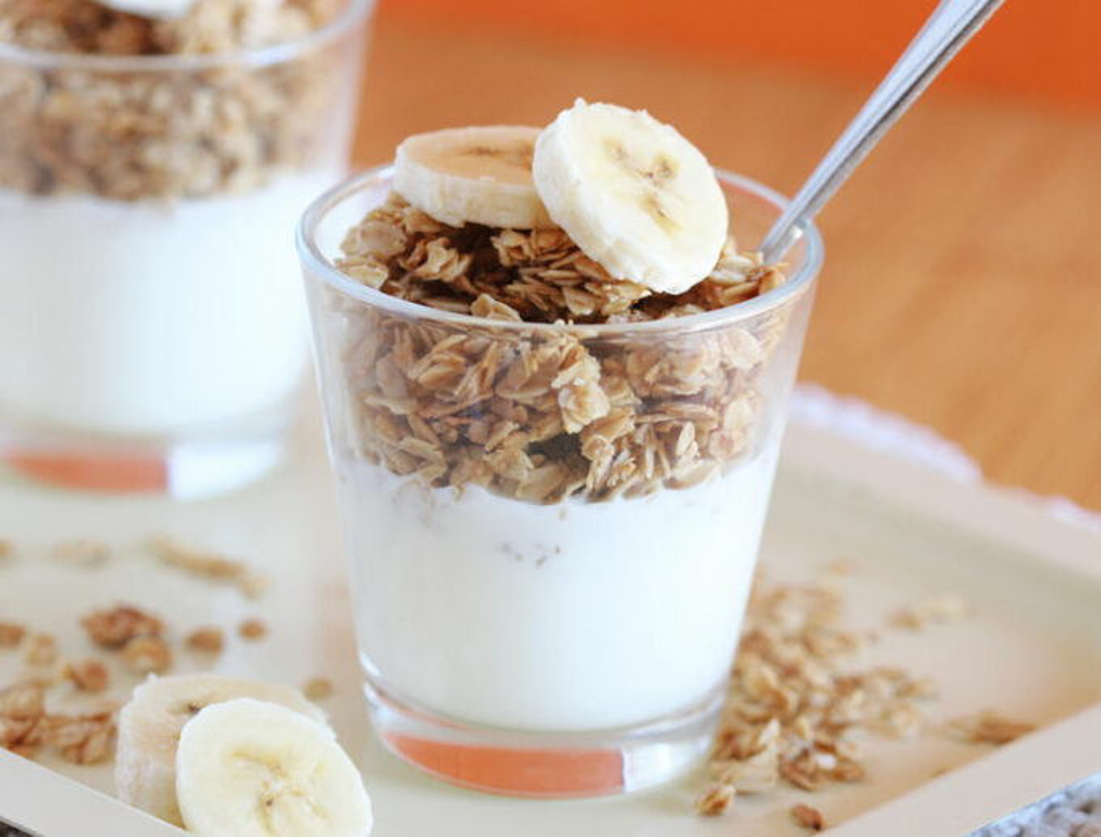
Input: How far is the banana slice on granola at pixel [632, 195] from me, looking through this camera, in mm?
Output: 382 mm
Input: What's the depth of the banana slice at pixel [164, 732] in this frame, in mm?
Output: 396 mm
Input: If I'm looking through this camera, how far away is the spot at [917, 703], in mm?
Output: 447 mm
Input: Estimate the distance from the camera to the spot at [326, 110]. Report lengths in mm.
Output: 521 mm
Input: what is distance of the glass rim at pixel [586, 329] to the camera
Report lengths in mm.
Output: 369 mm
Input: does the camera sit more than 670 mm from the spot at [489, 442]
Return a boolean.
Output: false
